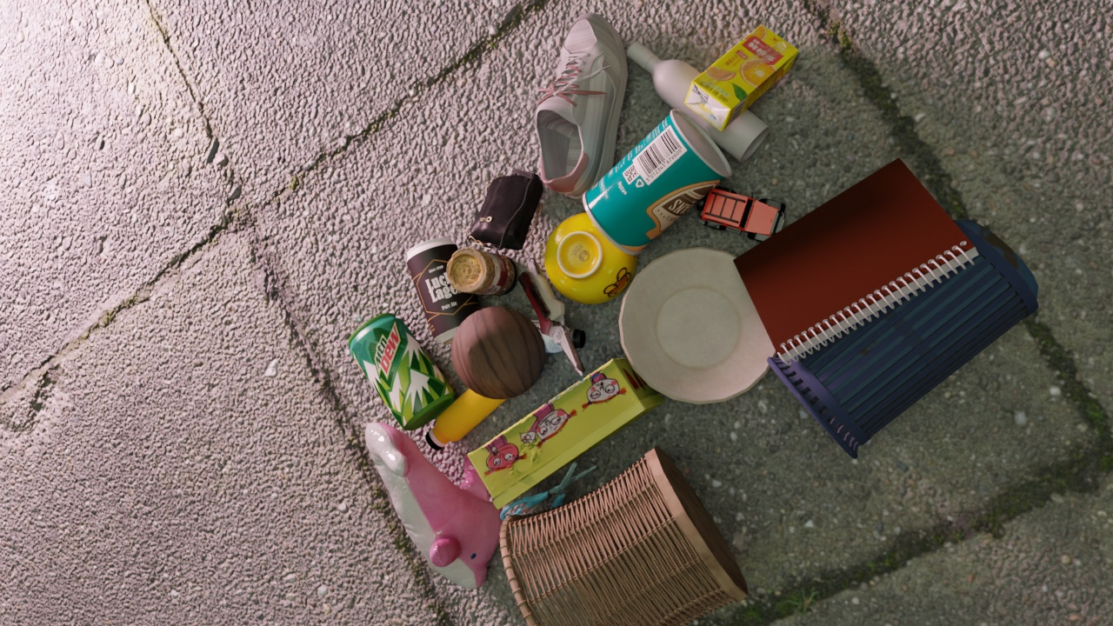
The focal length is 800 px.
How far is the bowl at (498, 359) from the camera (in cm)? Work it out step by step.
Edge pixels: (451, 353), (545, 353)
Real size across the line of sight ≈ 11.7 cm
Apparent size = 545 - 451 = 94 px
Depth = focal length · real size / apparent size = 800 · 11.7 / 94 = 99.6 cm
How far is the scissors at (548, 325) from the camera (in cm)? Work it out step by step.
Edge pixels: (518, 275), (585, 370)
Real size across the line of sight ≈ 14.2 cm
Apparent size = √((585 - 518)² + (370 - 275)²) = 116 px
Depth = focal length · real size / apparent size = 800 · 14.2 / 116 = 97.9 cm
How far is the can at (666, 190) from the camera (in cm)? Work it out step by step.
Edge pixels: (605, 235), (708, 136)
Real size across the line of sight ≈ 16.7 cm
Apparent size = √((708 - 605)² + (235 - 136)²) = 143 px
Depth = focal length · real size / apparent size = 800 · 16.7 / 143 = 93.4 cm
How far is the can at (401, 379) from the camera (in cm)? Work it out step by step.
Edge pixels: (366, 322), (434, 419)
Real size across the line of sight ≈ 15.7 cm
Apparent size = √((434 - 366)² + (419 - 322)²) = 118 px
Depth = focal length · real size / apparent size = 800 · 15.7 / 118 = 106.4 cm
